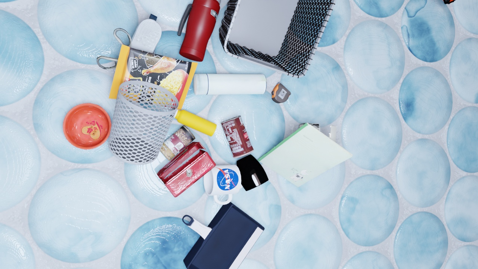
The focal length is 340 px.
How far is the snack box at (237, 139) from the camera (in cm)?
109.4
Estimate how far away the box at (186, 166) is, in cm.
102.0
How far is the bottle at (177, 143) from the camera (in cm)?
104.5
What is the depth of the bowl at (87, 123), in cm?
97.3
